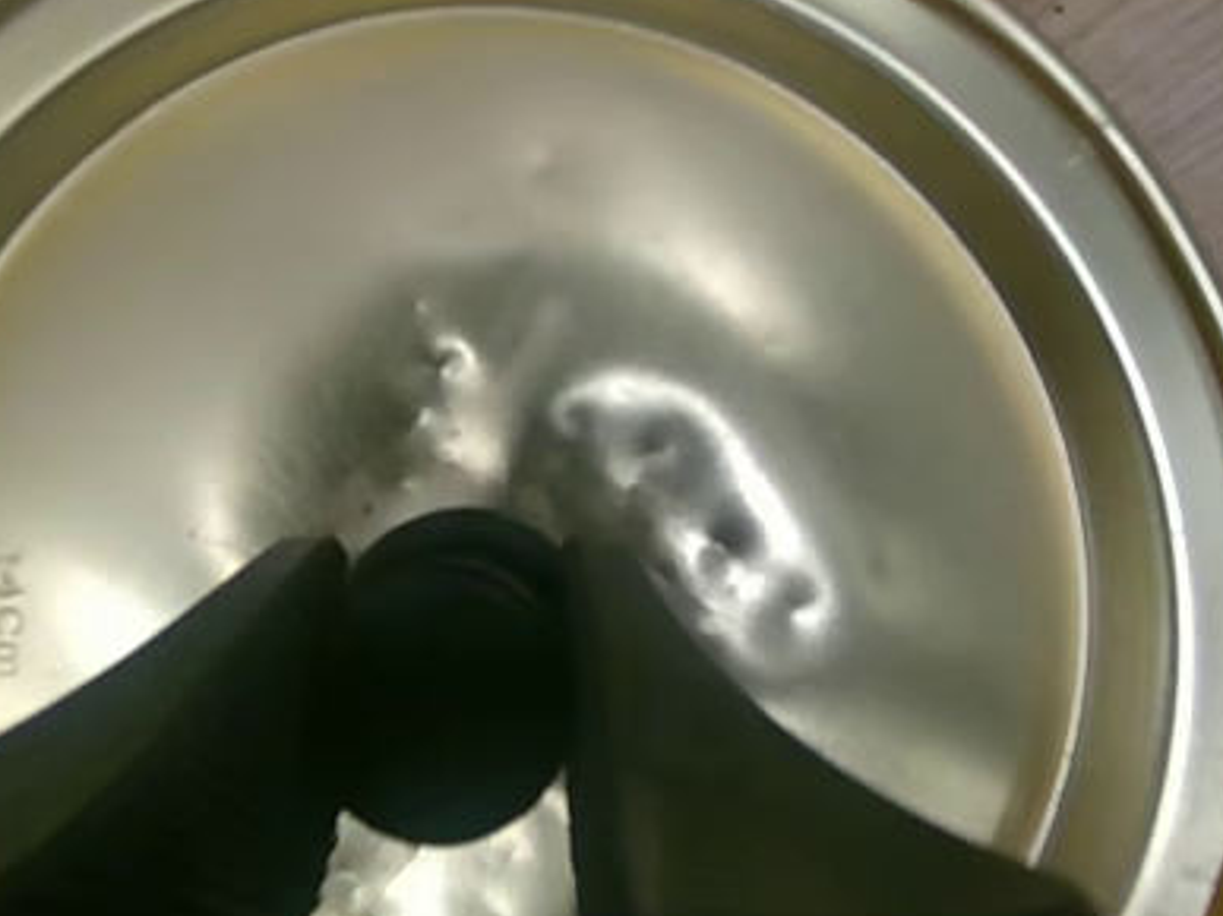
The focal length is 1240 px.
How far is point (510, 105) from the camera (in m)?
0.142
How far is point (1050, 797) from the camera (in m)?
0.138
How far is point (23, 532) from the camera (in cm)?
14.1
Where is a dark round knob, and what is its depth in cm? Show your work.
Pixel: (459, 664)
Edges: (456, 510), (456, 844)
Size in the image = 844 - 510 = 334 px
Physical size ≈ 3.2 cm
Depth = focal length × physical size / size in the image = 1240 × 3.2 / 334 = 11.9 cm
